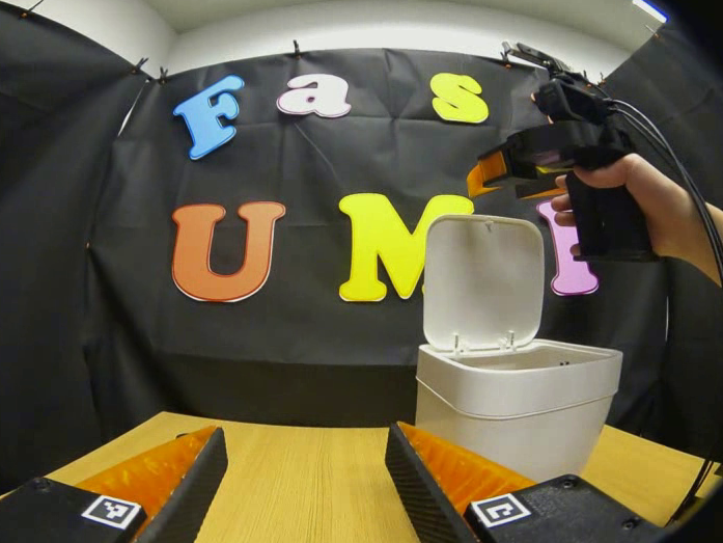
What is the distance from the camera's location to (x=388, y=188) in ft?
2.687

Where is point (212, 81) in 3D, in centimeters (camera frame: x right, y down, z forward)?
(-45.3, -72.6, 84.1)

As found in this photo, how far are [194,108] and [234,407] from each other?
99.4 cm

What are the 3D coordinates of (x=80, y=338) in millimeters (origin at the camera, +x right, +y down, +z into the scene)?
(-696, 180, 592)

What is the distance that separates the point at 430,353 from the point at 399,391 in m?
0.420

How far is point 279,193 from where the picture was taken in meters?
0.811

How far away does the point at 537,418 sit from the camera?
224mm

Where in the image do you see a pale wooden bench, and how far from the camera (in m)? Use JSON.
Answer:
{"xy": [295, 525], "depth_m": 0.302}

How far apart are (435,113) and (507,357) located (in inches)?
31.22

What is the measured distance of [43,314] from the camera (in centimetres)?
49.5

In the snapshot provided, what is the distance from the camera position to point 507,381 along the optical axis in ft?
0.741

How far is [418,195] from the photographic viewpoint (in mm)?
818

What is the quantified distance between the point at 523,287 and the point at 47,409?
40.02 inches

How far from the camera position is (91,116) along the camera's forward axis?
615 millimetres

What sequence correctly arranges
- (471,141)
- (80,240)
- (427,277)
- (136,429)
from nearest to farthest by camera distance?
(427,277) → (136,429) → (80,240) → (471,141)

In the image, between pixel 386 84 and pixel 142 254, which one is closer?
pixel 142 254

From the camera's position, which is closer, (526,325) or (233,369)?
(526,325)

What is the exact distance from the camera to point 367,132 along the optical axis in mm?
843
